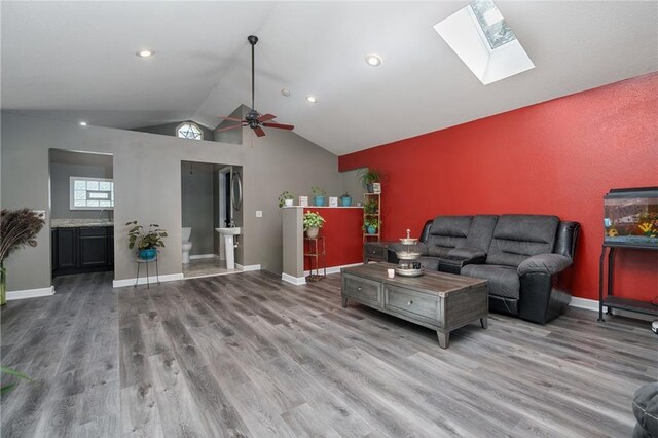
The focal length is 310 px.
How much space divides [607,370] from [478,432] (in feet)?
4.35

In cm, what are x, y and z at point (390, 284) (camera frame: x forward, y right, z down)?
(301, 59, 63)

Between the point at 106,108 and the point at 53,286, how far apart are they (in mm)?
2820

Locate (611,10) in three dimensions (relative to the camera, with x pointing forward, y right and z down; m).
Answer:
(2.56, 2.33, -1.72)

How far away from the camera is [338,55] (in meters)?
3.82

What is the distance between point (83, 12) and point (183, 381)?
2.89 meters

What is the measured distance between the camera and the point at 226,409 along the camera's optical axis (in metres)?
1.81

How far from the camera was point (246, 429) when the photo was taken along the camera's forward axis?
1.64 meters

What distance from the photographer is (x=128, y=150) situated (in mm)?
4875

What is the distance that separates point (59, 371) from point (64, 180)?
17.4ft

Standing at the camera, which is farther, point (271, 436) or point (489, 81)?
point (489, 81)

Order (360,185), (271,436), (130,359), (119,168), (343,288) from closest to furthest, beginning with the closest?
(271,436), (130,359), (343,288), (119,168), (360,185)

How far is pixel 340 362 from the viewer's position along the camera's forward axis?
2.35m

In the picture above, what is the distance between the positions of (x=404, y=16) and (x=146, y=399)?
3829 millimetres

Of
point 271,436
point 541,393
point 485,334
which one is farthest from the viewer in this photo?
point 485,334

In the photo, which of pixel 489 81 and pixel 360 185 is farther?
pixel 360 185

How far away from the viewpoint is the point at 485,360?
2.37 m

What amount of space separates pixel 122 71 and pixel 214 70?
1.19 meters

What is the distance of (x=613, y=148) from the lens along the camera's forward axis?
3.32 m

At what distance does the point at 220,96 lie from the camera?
564 centimetres

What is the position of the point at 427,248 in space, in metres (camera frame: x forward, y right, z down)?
(4.58, 1.45, 0.43)

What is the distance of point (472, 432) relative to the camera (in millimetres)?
1600

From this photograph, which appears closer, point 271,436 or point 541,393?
point 271,436
